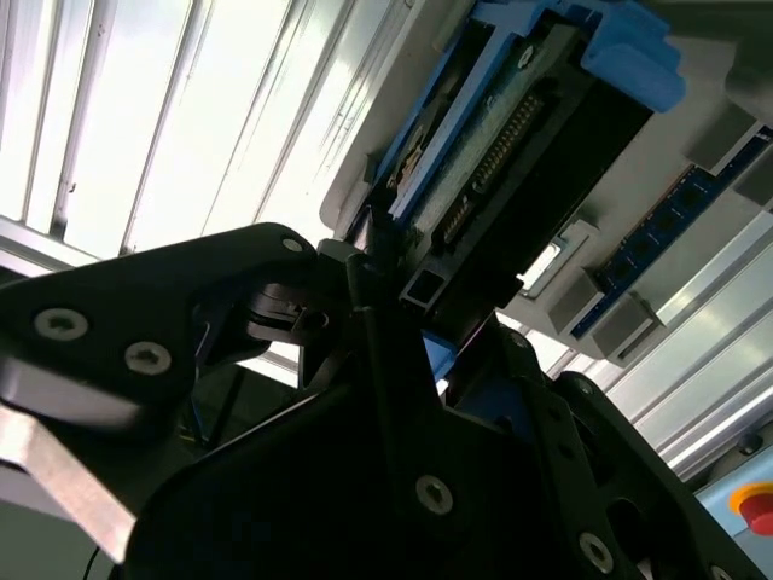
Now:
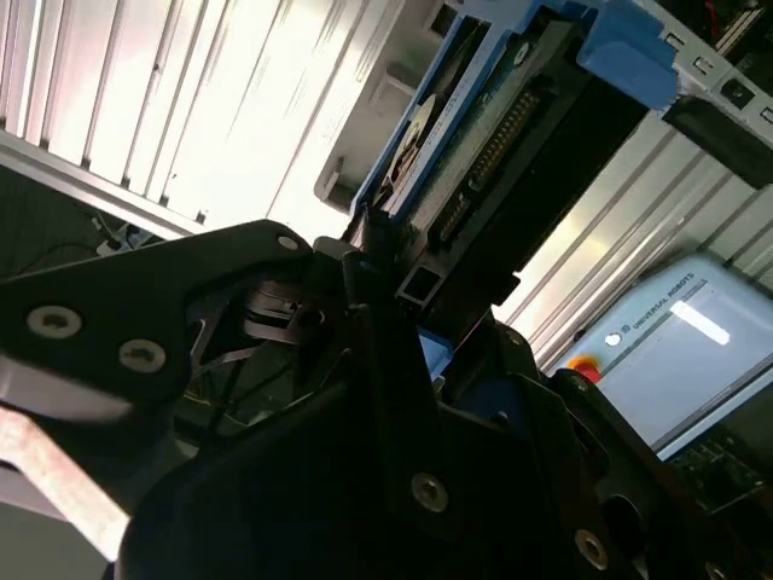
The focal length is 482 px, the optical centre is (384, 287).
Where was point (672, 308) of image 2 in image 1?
out of view
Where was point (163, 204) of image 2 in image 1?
[59, 236]
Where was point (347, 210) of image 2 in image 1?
hidden
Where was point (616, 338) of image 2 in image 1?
out of view
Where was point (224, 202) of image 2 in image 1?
[162, 233]
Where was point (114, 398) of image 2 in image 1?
on the gripper
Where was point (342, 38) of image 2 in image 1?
out of view
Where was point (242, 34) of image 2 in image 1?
out of view
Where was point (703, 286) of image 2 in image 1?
out of view
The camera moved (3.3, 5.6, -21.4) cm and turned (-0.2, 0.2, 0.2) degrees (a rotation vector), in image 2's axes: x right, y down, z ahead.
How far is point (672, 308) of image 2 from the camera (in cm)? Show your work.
Match in image 1: out of view, so can't triangulate
Depth ≈ 51.0 cm
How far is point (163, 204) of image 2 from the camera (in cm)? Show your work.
Match in image 1: (59, 236)
Lens distortion: small
Without the rotation = (59, 236) rotated by (0.2, -0.2, -0.2) degrees = (56, 235)
Disparity in x = 56 − 163 = -107 px
Pixels from centre = 56 − 384 = -328 px
Depth = (focal length × move right − pixels from centre × move ahead) / disparity = (482 × 3.3 − (-328) × (-21.4)) / (-107) = (1590.6 − 7019.2) / (-107) = -5428.6 / (-107) = 50.7 cm
